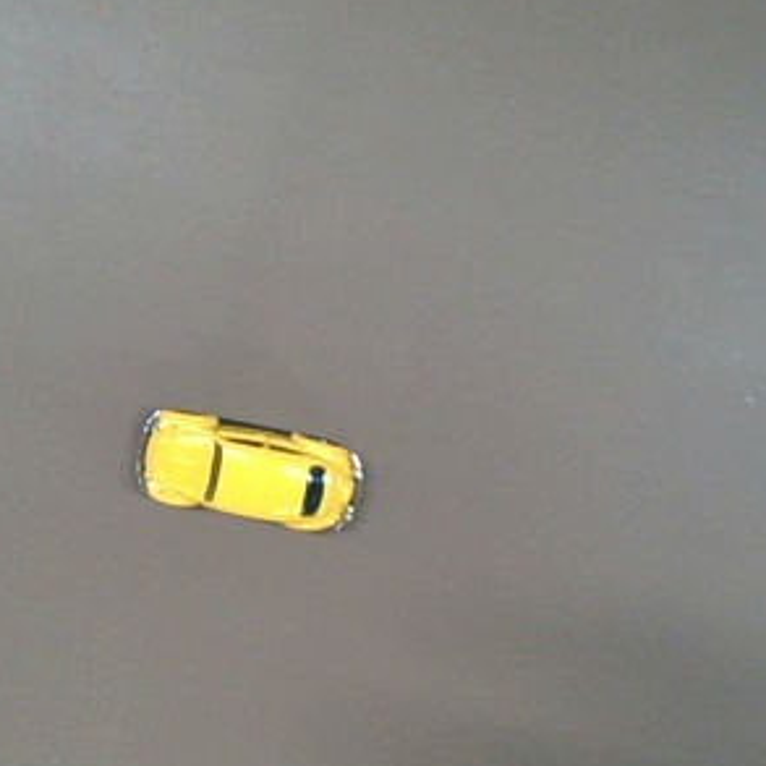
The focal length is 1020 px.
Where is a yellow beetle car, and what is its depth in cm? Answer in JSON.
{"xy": [296, 482], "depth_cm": 49.1}
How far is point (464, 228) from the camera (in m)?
0.499
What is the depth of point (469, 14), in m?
0.482
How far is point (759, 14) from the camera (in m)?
0.474
